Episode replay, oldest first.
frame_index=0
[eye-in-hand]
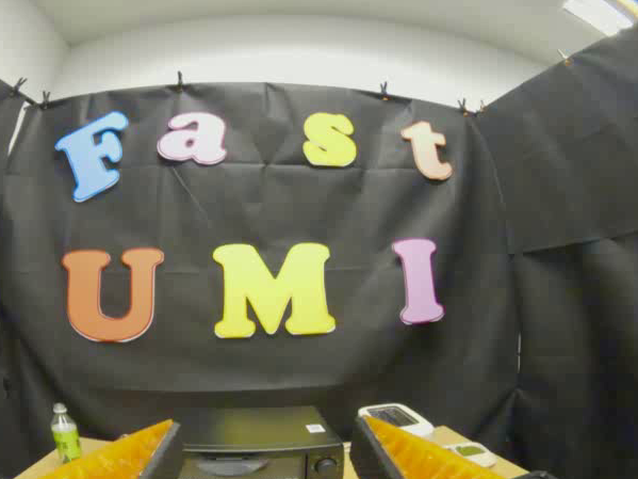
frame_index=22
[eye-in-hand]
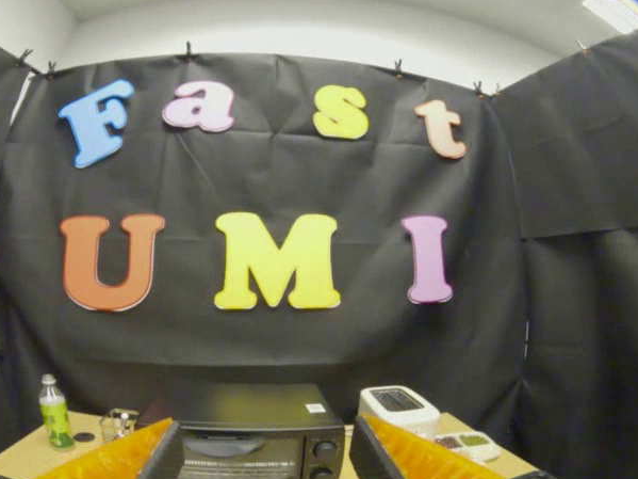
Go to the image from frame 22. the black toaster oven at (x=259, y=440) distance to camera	42.7 cm.
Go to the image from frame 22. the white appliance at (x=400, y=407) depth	58.9 cm.
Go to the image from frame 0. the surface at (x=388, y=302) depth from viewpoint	104.2 cm.
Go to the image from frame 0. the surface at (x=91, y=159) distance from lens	99.4 cm.
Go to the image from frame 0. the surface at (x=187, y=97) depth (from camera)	117.4 cm.
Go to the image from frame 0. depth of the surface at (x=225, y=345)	89.2 cm.
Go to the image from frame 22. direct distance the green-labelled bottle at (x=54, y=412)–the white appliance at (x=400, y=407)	70.3 cm.
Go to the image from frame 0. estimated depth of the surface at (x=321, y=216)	112.1 cm.
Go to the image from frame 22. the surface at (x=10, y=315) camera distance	71.0 cm.
